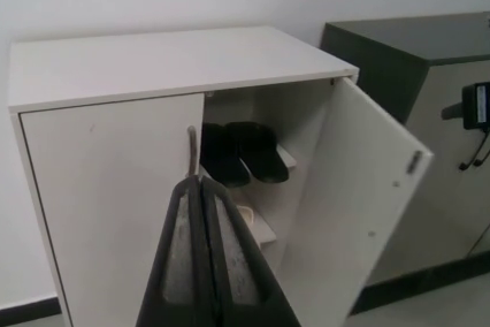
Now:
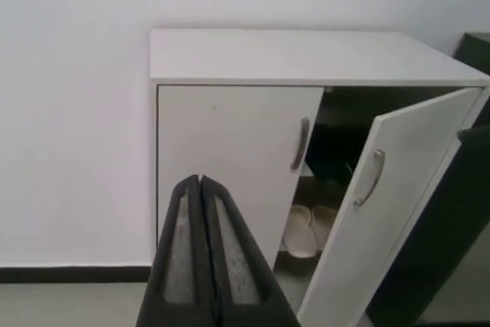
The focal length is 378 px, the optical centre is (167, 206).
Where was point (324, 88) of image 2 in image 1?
[205, 93]
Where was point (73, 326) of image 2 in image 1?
out of view
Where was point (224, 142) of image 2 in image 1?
[110, 164]
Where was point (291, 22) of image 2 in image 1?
[165, 24]
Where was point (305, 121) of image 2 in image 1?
[191, 130]
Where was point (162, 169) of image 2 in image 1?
[46, 205]
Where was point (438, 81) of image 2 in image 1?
[310, 74]
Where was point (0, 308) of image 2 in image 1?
out of view
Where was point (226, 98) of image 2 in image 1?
[101, 118]
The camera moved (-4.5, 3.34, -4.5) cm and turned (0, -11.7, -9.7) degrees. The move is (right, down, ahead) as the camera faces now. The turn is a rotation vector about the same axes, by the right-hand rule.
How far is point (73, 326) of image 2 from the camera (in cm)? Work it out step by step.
In image 1: out of view, so can't triangulate
Depth by eye ≈ 98.5 cm
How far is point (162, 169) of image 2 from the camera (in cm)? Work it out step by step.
In image 1: (46, 205)
Lens distortion: small
Corrected for the turn = (46, 205) rotated by (0, 11.7, 9.7) degrees = (128, 192)
Disparity in x = 128 − 162 = -34 px
Pixels from centre = 128 − 167 = -39 px
Depth = (focal length × move right − pixels from centre × move ahead) / disparity = (378 × (-4.5) − (-39) × (-4.5)) / (-34) = (-1701 − 175.5) / (-34) = -1876.5 / (-34) = 55.2 cm
